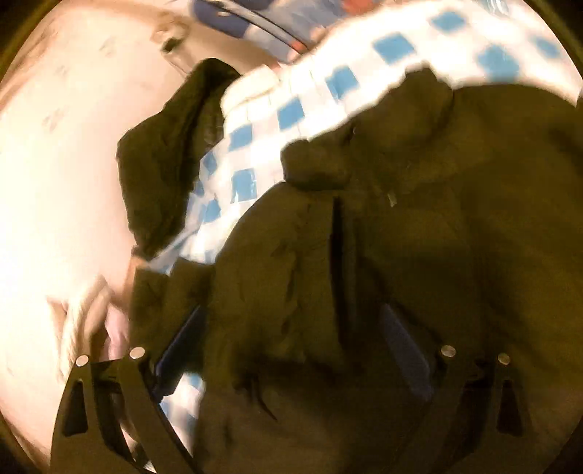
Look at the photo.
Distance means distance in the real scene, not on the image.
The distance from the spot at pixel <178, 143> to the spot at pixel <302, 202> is 18.1 in.
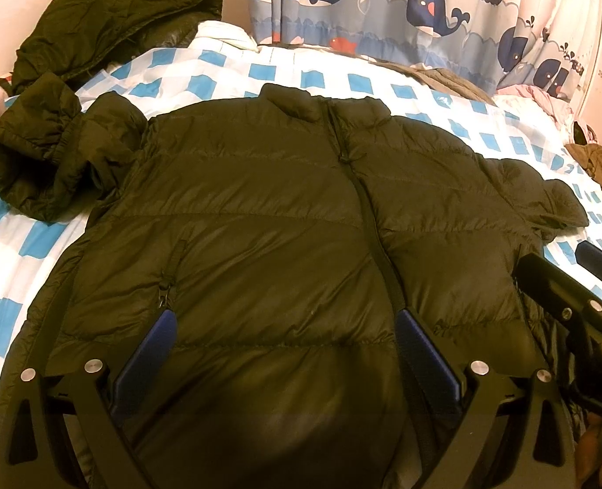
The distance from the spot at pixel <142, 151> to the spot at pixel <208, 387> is 9.7 in.
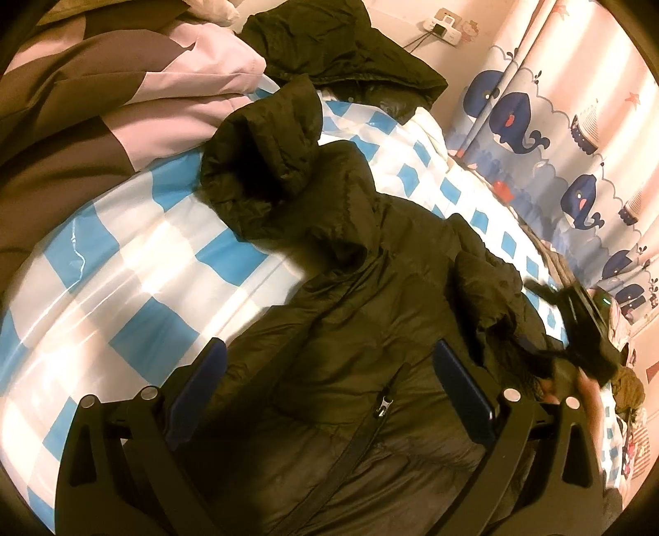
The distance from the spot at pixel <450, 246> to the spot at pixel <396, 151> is 8.8 in.
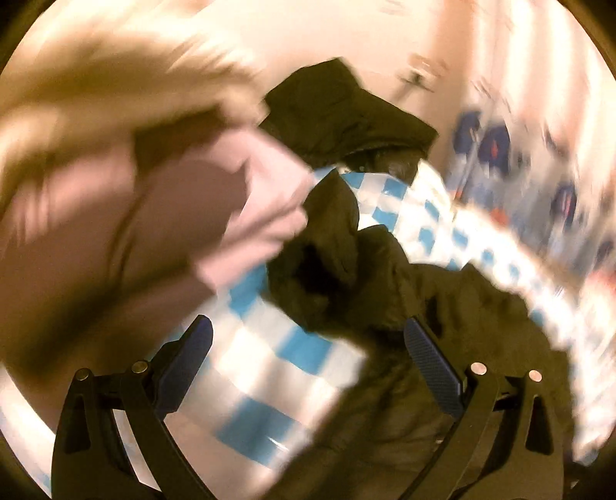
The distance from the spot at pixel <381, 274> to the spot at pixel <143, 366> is 9.8 in.
